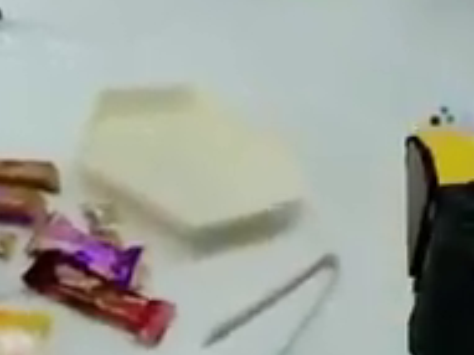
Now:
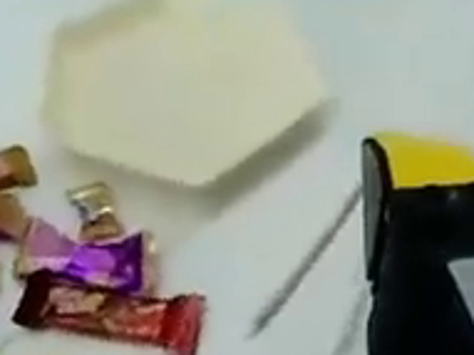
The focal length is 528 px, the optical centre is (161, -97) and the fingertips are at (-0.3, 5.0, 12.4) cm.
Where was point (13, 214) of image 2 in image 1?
[38, 206]
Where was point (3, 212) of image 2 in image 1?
[30, 202]
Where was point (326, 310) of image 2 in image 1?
[261, 346]
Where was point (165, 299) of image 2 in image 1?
[146, 298]
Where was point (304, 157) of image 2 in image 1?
[274, 240]
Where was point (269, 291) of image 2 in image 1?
[228, 315]
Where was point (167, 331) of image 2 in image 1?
[142, 321]
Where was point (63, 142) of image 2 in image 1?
[88, 171]
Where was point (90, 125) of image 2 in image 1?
[115, 164]
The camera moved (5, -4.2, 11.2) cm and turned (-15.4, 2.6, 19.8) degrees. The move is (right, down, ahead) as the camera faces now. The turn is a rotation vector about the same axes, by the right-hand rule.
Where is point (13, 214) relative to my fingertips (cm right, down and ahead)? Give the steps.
In image 1: (38, 206)
Lens distortion: large, but it mostly cancels out here
Without the rotation = (38, 206) rotated by (15.4, -2.6, -19.8) degrees = (104, 67)
Shift in y = 67 − 214 = -147 px
Pixels from centre = 67 − (-97) = 164 px
Depth = (focal length × move down − pixels from centre × move ahead) / shift = (528 × (-4.2) − 164 × 11.2) / (-147) = (-2217.6 − 1836.8) / (-147) = -4054.4 / (-147) = 27.6 cm
Right of the camera ≈ -9.2 cm
Down from the camera ≈ 19.3 cm
Offset = (right, down, depth) − fingertips = (-9.2, 19.3, 27.6) − (-0.3, 5.0, 12.4) = (-8.9, 14.3, 15.2) cm
Is that point where the fingertips would close? no
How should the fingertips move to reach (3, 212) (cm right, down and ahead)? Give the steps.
In image 1: (30, 202)
Lens distortion: large, but it mostly cancels out here
Without the rotation = (30, 202) rotated by (15.4, -2.6, -19.8) degrees = (96, 66)
Shift in y = 66 − 212 = -146 px
Pixels from centre = 66 − (-97) = 163 px
Depth = (focal length × move down − pixels from centre × move ahead) / shift = (528 × (-4.2) − 163 × 11.2) / (-146) = (-2217.6 − 1825.6) / (-146) = -4043.2 / (-146) = 27.7 cm
Right of the camera ≈ -9.9 cm
Down from the camera ≈ 19.2 cm
Offset = (right, down, depth) − fingertips = (-9.9, 19.2, 27.7) − (-0.3, 5.0, 12.4) = (-9.6, 14.2, 15.3) cm
Is that point where the fingertips would close? no
